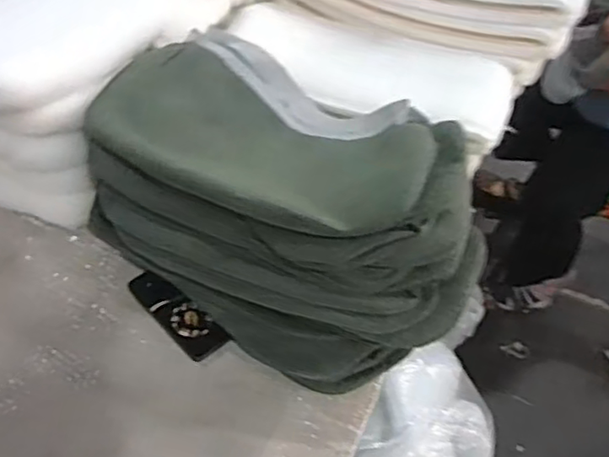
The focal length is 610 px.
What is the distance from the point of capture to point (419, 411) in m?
1.240

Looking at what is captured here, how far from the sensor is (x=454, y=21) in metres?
1.102

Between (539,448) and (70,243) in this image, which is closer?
(70,243)

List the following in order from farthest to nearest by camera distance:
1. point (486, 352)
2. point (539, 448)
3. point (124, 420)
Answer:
1. point (486, 352)
2. point (539, 448)
3. point (124, 420)

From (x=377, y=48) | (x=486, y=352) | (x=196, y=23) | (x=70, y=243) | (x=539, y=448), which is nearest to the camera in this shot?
(x=70, y=243)

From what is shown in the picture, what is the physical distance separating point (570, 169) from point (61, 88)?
1311mm

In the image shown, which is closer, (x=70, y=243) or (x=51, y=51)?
(x=51, y=51)

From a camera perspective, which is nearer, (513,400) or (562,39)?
(562,39)

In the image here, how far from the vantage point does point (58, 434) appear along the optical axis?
27.07 inches

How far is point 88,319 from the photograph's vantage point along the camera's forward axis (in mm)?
809

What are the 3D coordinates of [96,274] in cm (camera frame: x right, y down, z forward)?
(-31.0, 6.8, 87.6)

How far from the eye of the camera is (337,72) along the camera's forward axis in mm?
1089

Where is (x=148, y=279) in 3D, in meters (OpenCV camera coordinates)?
(-0.235, 0.077, 0.897)

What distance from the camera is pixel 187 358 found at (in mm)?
808

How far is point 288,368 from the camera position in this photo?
80.5 cm

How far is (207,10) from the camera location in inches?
40.29

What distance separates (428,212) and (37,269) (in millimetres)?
538

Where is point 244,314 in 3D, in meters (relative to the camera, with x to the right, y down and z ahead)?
(-0.082, 0.115, 0.808)

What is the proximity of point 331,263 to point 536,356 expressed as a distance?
1.384 metres

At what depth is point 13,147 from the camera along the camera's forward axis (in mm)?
886

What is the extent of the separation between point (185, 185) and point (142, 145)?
72 millimetres

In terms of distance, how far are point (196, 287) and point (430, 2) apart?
637 mm

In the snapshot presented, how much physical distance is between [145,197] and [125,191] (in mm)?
36
